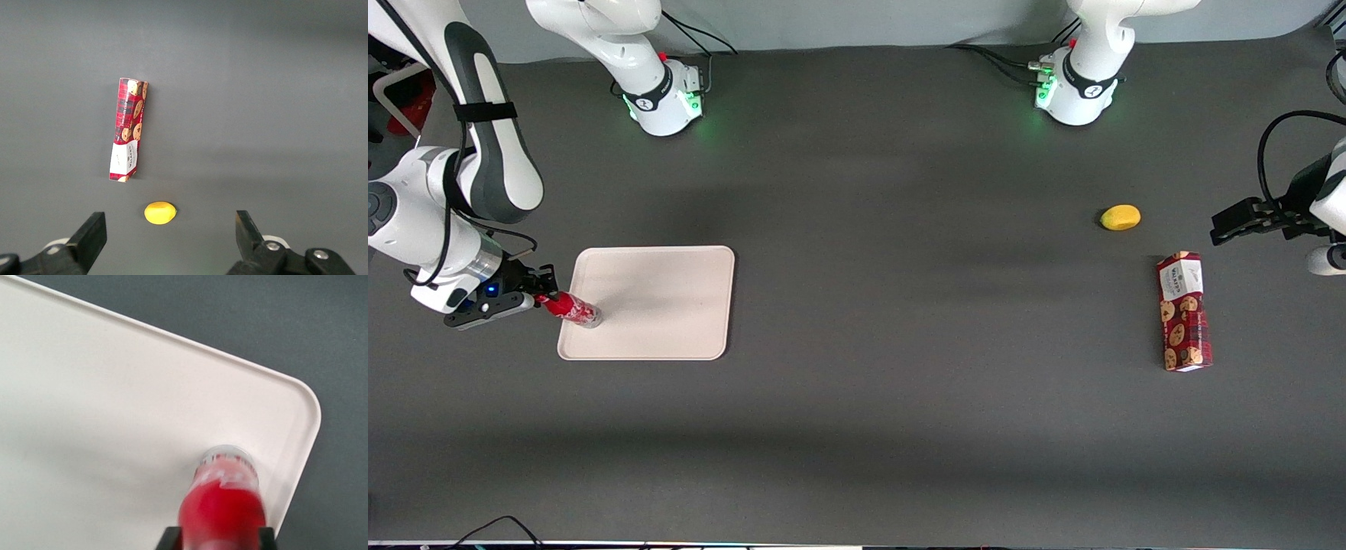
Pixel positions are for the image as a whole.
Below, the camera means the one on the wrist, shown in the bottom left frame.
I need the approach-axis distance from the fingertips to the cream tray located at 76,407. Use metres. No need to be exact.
The fingertips would draw even with the cream tray located at 76,407 after a forward move of 0.15 m.
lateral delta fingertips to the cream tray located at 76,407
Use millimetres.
The side offset from the fingertips to the cream tray located at 76,407 works out to 124 mm left.
